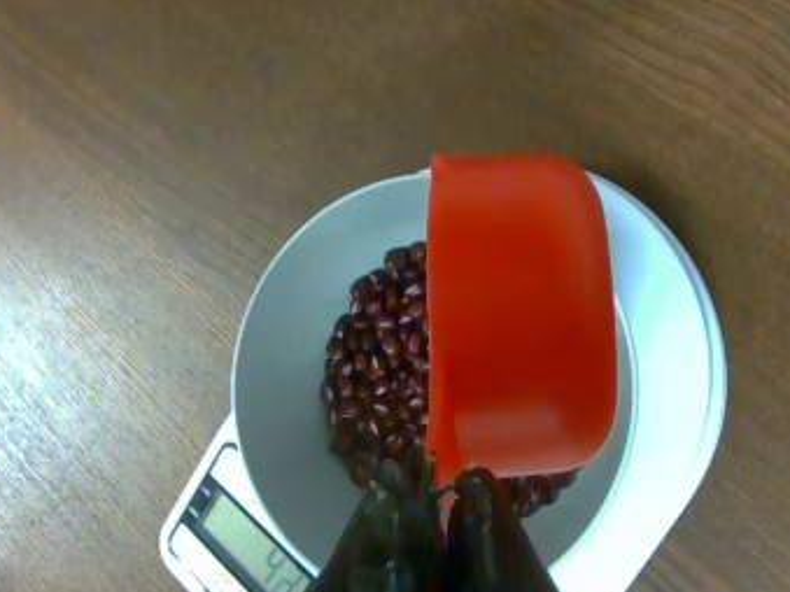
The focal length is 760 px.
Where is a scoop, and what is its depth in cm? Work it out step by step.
Position in the image: (525, 376)
Edge pixels: (523, 154), (523, 474)
Size in pixels = 474 − 154 = 320 px
Real size ≈ 5.1 cm
Depth = focal length × real size ÷ size in pixels = 760 × 5.1 ÷ 320 = 12.1 cm
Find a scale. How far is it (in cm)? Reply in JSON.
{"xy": [245, 574], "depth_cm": 29.0}
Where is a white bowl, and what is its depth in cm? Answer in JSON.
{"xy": [374, 220], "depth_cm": 24.0}
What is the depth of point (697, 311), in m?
0.24
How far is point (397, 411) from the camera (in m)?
0.25
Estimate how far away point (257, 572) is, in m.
0.29
